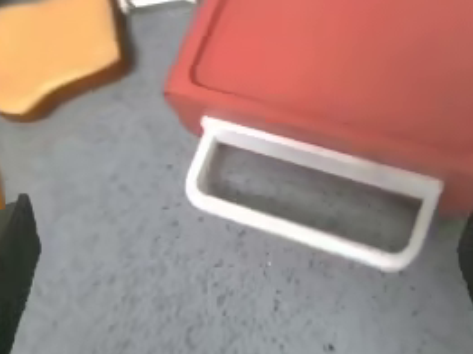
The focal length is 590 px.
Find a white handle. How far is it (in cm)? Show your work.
Position in the image: (398, 181)
Opposite edges: (192, 163), (429, 229)
Size in the image = sqrt((429 - 192)^2 + (229 - 163)^2) = 246 px
True size: about 14.9 cm
Distance = focal length * true size / size in the image = 590 * 14.9 / 246 = 35.7 cm
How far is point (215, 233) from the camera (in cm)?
41.0
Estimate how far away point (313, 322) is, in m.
0.381
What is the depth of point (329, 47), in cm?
33.8
